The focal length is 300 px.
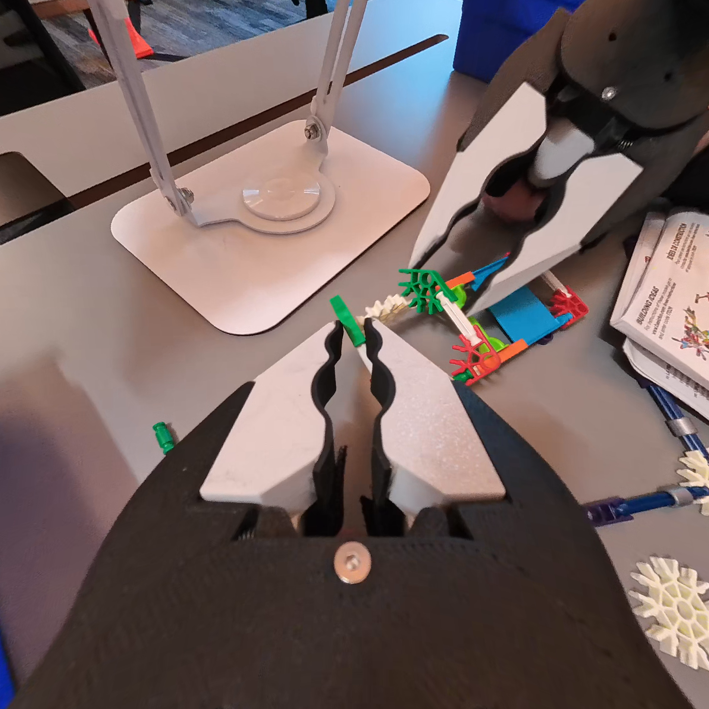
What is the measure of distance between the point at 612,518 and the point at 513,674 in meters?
0.155

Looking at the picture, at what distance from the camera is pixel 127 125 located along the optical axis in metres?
0.294

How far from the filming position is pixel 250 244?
0.225 metres

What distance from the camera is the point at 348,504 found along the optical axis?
150mm

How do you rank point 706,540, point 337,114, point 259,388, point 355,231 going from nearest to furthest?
point 259,388 < point 706,540 < point 355,231 < point 337,114

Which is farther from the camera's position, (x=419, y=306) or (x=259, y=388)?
(x=419, y=306)

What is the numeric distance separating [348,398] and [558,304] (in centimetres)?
15.5

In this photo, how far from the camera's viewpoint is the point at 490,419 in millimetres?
81

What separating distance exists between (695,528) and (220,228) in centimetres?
33.9

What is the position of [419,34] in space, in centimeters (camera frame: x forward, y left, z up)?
(43.5, -9.4, 46.4)

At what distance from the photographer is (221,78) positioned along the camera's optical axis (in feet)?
1.142

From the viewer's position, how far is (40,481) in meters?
0.149

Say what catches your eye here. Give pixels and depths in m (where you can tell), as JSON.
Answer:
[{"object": "paper booklet", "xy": [675, 298], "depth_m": 0.188}, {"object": "grey table", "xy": [113, 364], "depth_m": 0.179}, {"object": "green connector", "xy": [346, 317]}]

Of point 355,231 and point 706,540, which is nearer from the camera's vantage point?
point 706,540

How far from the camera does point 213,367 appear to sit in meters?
0.181

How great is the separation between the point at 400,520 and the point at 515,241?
0.736ft

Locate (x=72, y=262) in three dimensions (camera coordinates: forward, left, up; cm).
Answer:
(21.3, 19.9, 6.5)

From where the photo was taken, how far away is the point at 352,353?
7.47 inches
